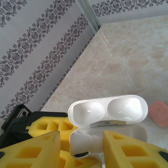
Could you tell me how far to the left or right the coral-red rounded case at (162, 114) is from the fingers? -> 18.4 centimetres right
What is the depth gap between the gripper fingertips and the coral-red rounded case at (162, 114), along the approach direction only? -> 18.1 centimetres
